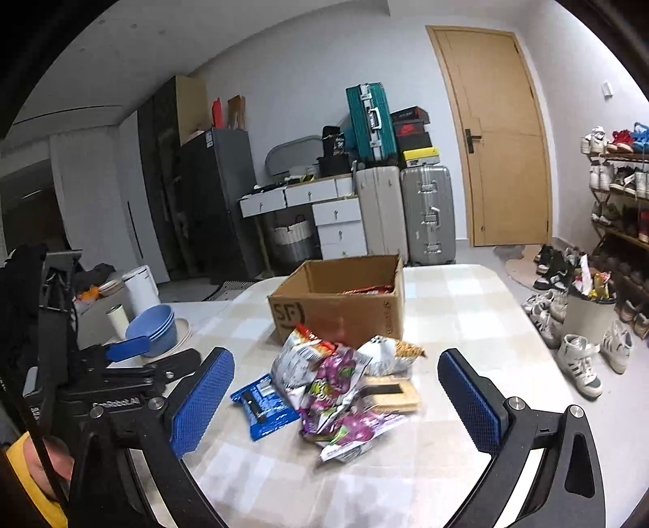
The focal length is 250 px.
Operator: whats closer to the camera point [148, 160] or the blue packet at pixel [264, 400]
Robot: Looks like the blue packet at pixel [264, 400].
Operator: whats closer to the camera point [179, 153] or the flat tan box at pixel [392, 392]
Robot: Looks like the flat tan box at pixel [392, 392].
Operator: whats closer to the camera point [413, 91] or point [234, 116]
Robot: Looks like point [413, 91].
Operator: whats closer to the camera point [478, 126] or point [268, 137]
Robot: Looks like point [478, 126].
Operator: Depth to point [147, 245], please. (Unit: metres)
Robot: I'd say 2.29 m.
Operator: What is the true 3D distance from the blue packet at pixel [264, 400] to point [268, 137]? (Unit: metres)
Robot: They're about 2.22 m apart.
